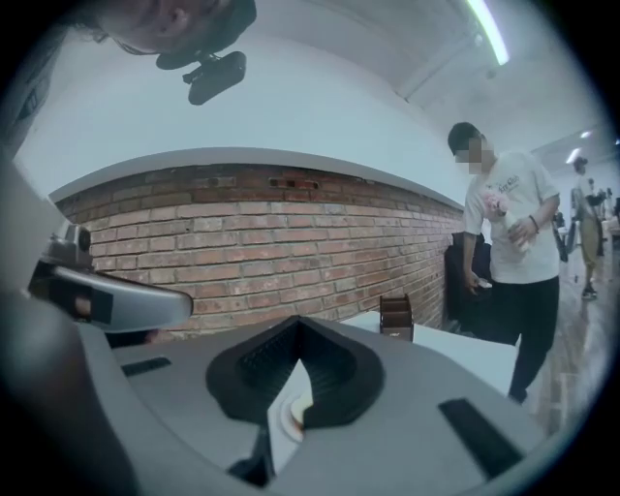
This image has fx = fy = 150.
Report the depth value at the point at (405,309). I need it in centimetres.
It's 39.7 cm away.
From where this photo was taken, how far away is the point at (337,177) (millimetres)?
Looks like 673 mm.
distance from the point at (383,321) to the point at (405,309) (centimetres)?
Estimated: 8.6 cm.
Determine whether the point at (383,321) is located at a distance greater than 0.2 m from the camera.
Yes.
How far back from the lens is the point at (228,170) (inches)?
Maybe 19.6 in.
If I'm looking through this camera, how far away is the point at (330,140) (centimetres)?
About 52.5 cm.
